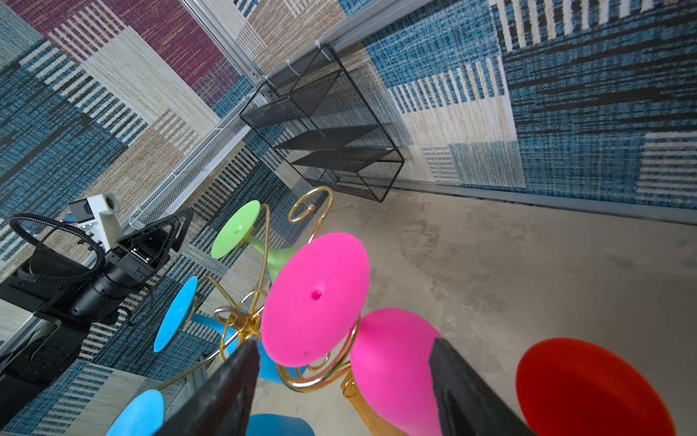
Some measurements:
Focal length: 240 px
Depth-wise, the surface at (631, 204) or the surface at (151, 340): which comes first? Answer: surface at (631, 204)
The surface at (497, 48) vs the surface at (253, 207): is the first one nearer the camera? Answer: No.
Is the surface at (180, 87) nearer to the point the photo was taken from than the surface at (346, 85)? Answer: No.
